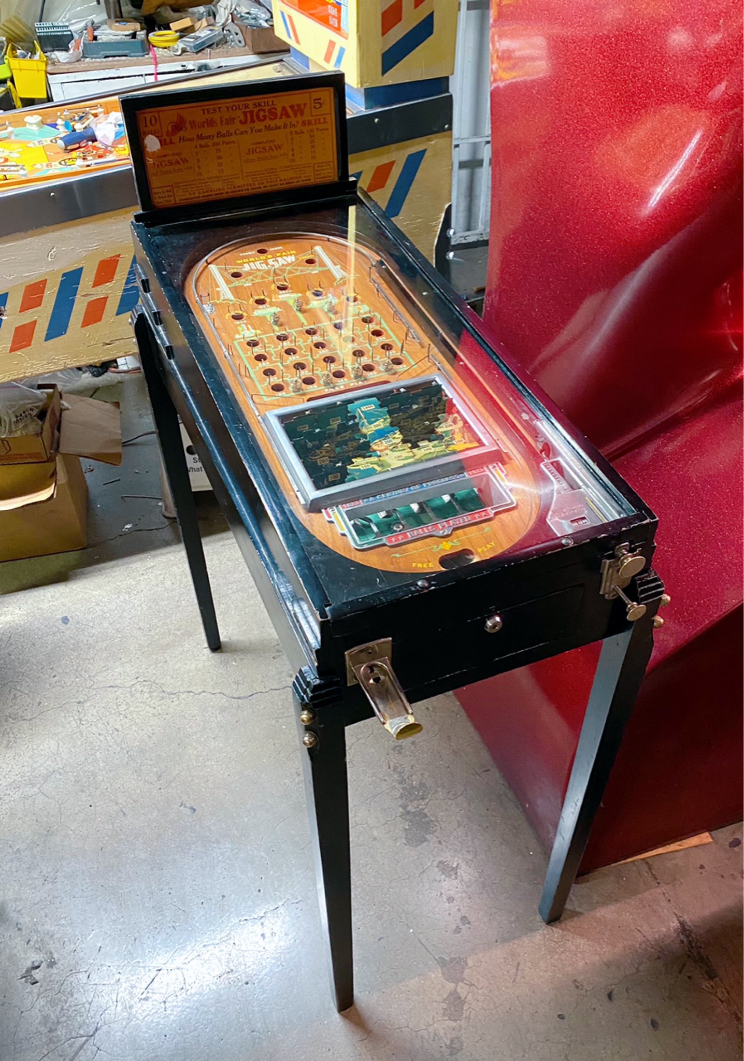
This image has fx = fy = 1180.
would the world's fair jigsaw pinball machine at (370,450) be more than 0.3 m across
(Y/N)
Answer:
Y
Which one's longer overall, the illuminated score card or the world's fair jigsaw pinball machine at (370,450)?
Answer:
world's fair jigsaw pinball machine
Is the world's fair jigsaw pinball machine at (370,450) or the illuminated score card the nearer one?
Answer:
world's fair jigsaw pinball machine
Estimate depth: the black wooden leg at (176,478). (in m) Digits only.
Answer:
2.42
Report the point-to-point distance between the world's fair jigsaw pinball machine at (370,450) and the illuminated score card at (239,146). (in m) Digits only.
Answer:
0.70
